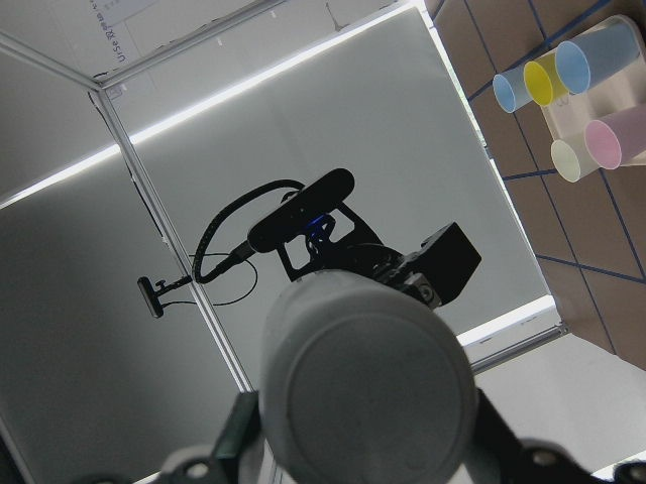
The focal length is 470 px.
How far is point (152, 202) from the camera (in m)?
1.327
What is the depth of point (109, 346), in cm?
221.8
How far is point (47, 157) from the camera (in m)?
2.145
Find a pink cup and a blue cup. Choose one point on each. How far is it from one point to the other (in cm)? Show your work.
Pink cup: pixel (616, 136), depth ≈ 63.0 cm
Blue cup: pixel (588, 57), depth ≈ 61.6 cm
Gap across the image ≈ 11.0 cm
Depth gap = 63.0 − 61.6 = 1.4 cm
Distance = √(gap across the image² + depth gap²) = √(11.0² + 1.4²) = 11.1 cm
